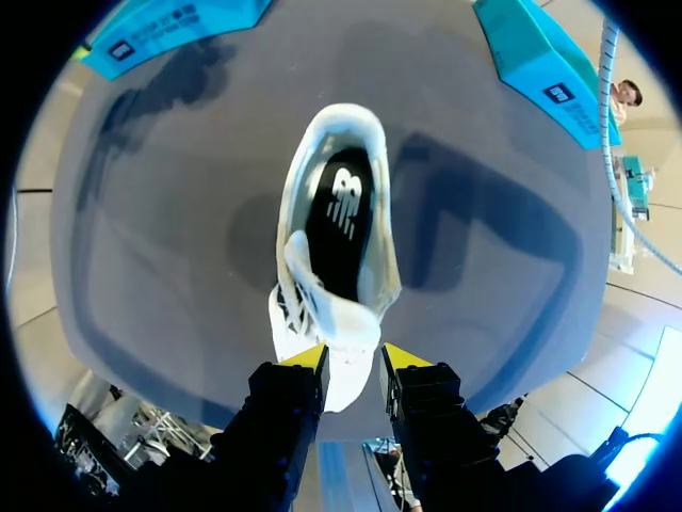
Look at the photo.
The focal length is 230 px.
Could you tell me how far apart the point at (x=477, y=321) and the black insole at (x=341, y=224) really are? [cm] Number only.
24.5
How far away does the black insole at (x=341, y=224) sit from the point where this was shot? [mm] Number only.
192
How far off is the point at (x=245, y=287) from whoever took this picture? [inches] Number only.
8.9
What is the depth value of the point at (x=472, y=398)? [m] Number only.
0.320
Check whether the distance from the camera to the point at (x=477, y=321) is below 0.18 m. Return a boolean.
False
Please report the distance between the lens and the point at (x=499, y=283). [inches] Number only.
11.1
